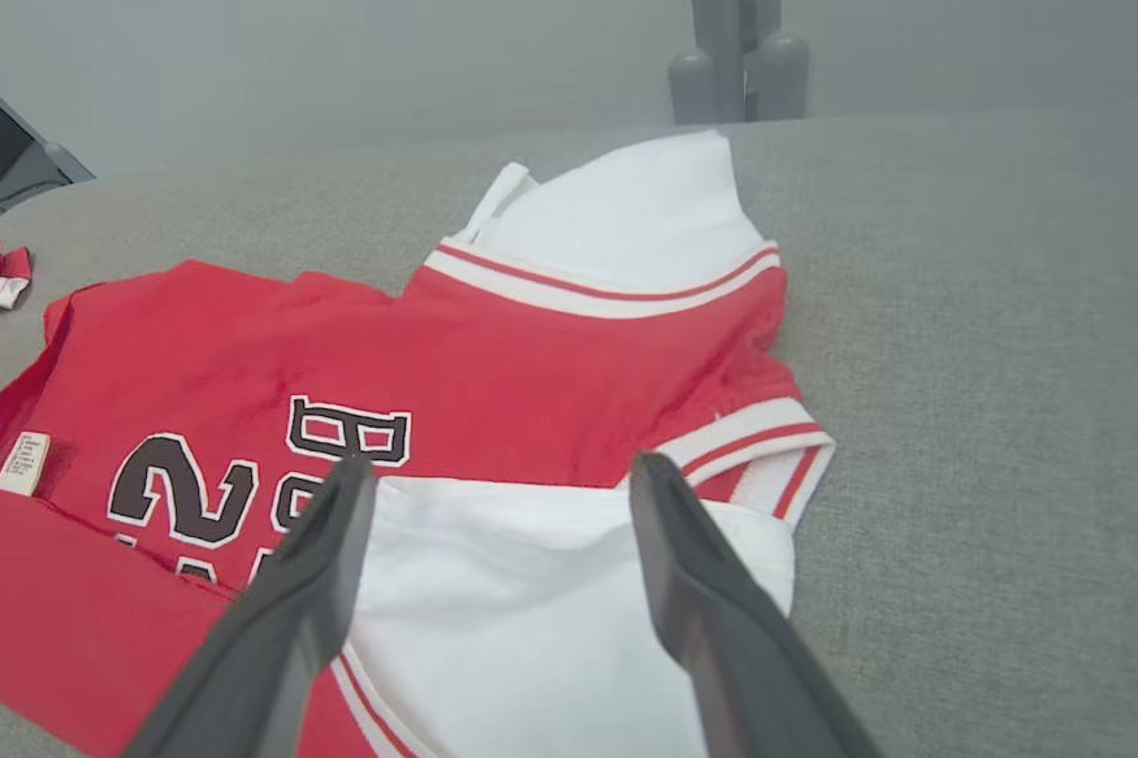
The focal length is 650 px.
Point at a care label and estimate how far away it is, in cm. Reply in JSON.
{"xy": [22, 470], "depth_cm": 31.5}
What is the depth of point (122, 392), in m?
0.33
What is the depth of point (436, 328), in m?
0.27
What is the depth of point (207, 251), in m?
0.41
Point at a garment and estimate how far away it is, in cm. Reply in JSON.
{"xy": [561, 352], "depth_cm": 24.9}
